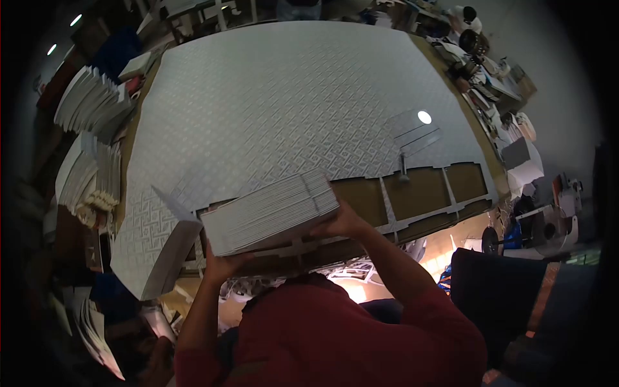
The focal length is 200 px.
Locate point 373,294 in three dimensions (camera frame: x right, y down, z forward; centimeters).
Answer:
(49.8, 79.2, 126.8)

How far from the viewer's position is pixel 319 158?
0.573m

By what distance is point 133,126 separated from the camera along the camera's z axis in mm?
575

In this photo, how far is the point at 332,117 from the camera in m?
0.620

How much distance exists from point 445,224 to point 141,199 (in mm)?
883

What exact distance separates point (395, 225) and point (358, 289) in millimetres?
994

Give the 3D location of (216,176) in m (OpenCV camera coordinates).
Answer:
(-0.267, -0.034, 0.544)

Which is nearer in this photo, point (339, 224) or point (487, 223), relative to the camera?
point (339, 224)

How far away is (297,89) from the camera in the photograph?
0.648m

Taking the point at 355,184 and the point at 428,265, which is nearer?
the point at 355,184

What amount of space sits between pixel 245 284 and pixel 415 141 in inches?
47.35

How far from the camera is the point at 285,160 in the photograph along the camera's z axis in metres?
0.567

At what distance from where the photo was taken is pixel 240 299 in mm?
1094

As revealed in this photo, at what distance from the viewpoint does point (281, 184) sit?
390 millimetres

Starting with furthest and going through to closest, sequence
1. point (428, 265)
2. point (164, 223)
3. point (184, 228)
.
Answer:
point (428, 265), point (184, 228), point (164, 223)

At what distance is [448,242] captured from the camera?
142.1cm

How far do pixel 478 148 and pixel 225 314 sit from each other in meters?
1.806

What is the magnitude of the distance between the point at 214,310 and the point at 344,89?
801 mm

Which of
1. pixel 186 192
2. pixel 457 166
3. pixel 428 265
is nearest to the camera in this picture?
pixel 186 192

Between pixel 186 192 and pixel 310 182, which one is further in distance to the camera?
pixel 186 192

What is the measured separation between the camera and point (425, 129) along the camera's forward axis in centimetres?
63.7

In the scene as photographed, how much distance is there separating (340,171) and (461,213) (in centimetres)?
47.6

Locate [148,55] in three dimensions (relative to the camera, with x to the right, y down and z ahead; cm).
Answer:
(-92.0, -77.4, 66.4)
